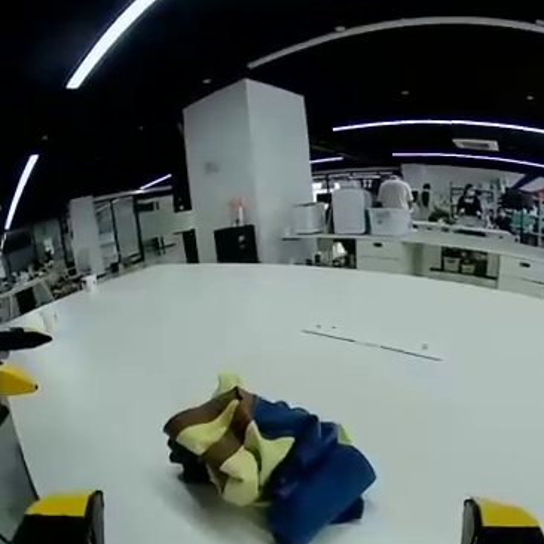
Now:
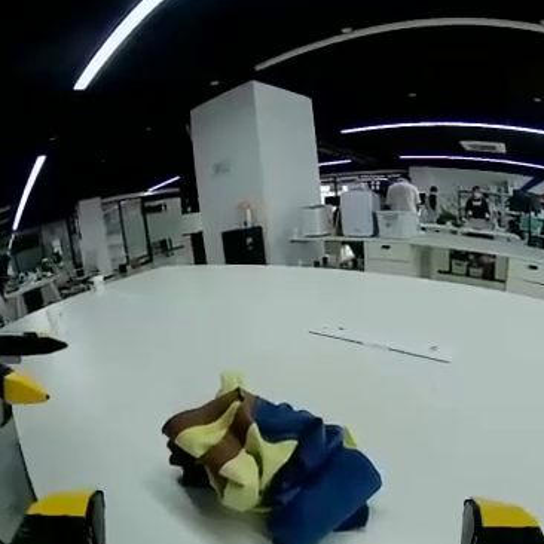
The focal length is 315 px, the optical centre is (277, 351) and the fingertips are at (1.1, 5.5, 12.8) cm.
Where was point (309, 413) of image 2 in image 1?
[304, 410]
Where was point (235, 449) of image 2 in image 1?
[235, 446]
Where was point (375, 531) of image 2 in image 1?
[370, 523]
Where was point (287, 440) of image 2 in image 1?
[284, 437]
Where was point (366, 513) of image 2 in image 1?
[361, 506]
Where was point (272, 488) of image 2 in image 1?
[271, 483]
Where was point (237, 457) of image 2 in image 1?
[236, 453]
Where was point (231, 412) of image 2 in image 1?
[230, 410]
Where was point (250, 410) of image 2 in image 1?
[248, 409]
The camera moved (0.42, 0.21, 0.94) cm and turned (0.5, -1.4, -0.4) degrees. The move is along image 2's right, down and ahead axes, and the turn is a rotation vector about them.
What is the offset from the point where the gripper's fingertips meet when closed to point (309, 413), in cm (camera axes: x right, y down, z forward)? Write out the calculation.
In image 1: (304, 410)
Lens distortion: small
Corrected for the turn = (304, 410) rotated by (-0.5, 1.4, 0.4) degrees = (311, 413)
Disparity in x = 311 − 309 = 2 px, too small to triangulate
Estimated depth ≈ 28.5 cm
Right of the camera = (x − centre x) × depth ÷ focal length = (309 − 277) × 28.5 ÷ 315 = 2.9 cm
Down from the camera = (y − centre y) × depth ÷ focal length = (413 − 351) × 28.5 ÷ 315 = 5.6 cm
From the fingertips = (right, down, depth) − fingertips = (2.9, 5.6, 28.5) − (1.1, 5.5, 12.8) = (1.8, 0.1, 15.7) cm
Between the fingers? no
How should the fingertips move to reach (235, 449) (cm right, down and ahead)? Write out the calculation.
In image 1: (235, 446)
Lens distortion: small
Corrected for the turn = (235, 446) rotated by (-0.5, 1.4, 0.4) degrees = (242, 448)
Disparity in x = 242 − 235 = 7 px, too small to triangulate
Estimated depth ≈ 25.5 cm
Right of the camera ≈ -3.5 cm
Down from the camera ≈ 8.2 cm
From the fingertips = (right, down, depth) − fingertips = (-3.5, 8.2, 25.5) − (1.1, 5.5, 12.8) = (-4.6, 2.7, 12.7) cm
Between the fingers? no
